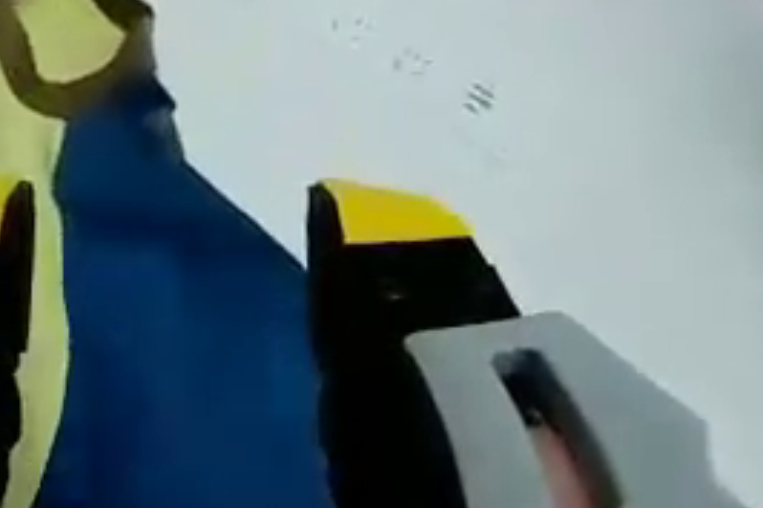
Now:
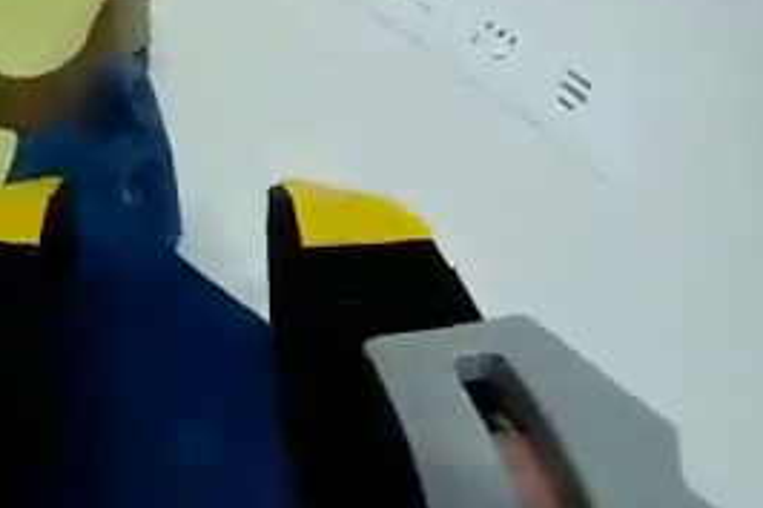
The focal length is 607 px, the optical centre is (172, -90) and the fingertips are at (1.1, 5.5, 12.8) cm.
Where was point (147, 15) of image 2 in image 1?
[151, 38]
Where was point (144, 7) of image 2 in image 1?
[150, 31]
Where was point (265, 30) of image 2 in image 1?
[236, 52]
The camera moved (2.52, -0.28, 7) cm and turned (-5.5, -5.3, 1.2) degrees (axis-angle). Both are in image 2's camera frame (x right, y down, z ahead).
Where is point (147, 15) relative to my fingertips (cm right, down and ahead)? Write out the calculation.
Match in image 1: (151, 38)
Lens distortion: small
Corrected for the turn = (151, 38) rotated by (5.5, 5.3, -1.2) degrees = (209, -22)
Shift in x = 209 − 147 = 62 px
Pixels from centre = 209 − 172 = 37 px
Depth = (focal length × move right − pixels from centre × move ahead) / shift = (607 × 2.52 − 37 × 7) / 62 = (1529.64 − 259) / 62 = 1270.64 / 62 = 20.5 cm
Right of the camera = (x − centre x) × depth / focal length = (147 − 172) × 20.5 / 607 = -0.8 cm
Down from the camera = (y − centre y) × depth / focal length = (15 − (-90)) × 20.5 / 607 = 3.5 cm
From the fingertips = (right, down, depth) − fingertips = (-0.8, 3.5, 20.5) − (1.1, 5.5, 12.8) = (-1.9, -2.0, 7.7) cm
Between the fingers? no
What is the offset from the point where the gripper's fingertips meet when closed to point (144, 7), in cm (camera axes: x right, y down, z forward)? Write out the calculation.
Match in image 1: (150, 31)
Lens distortion: small
Corrected for the turn = (150, 31) rotated by (5.5, 5.3, -1.2) degrees = (208, -29)
Shift in x = 208 − 144 = 64 px
Pixels from centre = 208 − 172 = 36 px
Depth = (focal length × move right − pixels from centre × move ahead) / shift = (607 × 2.52 − 36 × 7) / 64 = (1529.64 − 252) / 64 = 1277.64 / 64 = 20.0 cm
Right of the camera = (x − centre x) × depth / focal length = (144 − 172) × 20.0 / 607 = -0.9 cm
Down from the camera = (y − centre y) × depth / focal length = (7 − (-90)) × 20.0 / 607 = 3.2 cm
From the fingertips = (right, down, depth) − fingertips = (-0.9, 3.2, 20.0) − (1.1, 5.5, 12.8) = (-2.0, -2.3, 7.2) cm
Between the fingers? no
